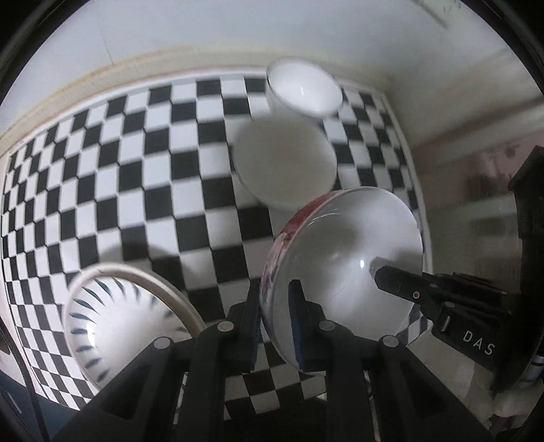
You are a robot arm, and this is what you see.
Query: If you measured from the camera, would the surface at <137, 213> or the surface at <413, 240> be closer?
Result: surface at <413, 240>
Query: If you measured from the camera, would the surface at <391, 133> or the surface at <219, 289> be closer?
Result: surface at <219, 289>
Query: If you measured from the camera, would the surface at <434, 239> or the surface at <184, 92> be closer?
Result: surface at <184, 92>
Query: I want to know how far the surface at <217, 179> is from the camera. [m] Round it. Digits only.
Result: 0.25
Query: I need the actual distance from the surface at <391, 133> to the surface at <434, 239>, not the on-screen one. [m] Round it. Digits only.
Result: 0.30
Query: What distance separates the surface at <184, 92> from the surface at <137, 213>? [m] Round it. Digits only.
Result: 0.19
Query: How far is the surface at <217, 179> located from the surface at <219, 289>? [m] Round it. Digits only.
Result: 0.13
